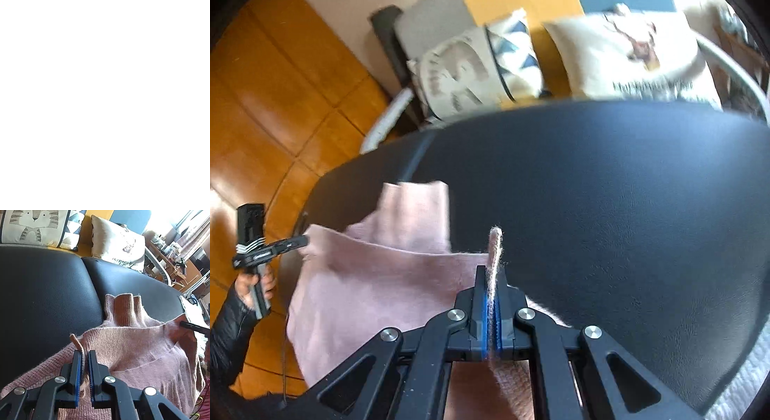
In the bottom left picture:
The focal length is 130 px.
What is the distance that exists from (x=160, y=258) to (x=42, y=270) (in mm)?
1427

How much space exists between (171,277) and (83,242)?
1090mm

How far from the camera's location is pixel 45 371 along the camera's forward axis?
126 mm

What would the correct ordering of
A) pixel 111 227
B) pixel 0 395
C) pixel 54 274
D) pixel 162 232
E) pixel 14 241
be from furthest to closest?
pixel 162 232 → pixel 111 227 → pixel 14 241 → pixel 54 274 → pixel 0 395

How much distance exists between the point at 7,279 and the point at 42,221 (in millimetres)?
491

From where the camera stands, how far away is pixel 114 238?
2.334 ft

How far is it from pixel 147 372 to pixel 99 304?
166 millimetres

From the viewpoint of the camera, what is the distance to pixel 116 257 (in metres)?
0.782

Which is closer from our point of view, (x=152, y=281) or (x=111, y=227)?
(x=152, y=281)

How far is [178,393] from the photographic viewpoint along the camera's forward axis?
0.686 feet

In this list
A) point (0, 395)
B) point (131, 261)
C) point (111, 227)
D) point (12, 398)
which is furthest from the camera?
point (131, 261)

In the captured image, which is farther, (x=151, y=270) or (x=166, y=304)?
(x=151, y=270)

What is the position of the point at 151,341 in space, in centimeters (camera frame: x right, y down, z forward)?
(10.0, 5.5, 26.3)

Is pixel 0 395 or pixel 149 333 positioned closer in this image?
pixel 0 395

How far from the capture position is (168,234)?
136.2 centimetres

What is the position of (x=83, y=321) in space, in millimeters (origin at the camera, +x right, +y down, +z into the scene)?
(-38, 13, 230)

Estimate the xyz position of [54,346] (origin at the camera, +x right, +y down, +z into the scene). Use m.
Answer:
(-0.072, 0.047, 0.178)

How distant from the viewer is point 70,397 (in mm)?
65

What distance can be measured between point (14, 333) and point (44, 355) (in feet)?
0.178

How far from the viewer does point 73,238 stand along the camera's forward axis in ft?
2.034

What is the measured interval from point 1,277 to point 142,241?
101.9 cm

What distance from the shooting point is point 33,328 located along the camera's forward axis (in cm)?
17.2

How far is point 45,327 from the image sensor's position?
0.184m
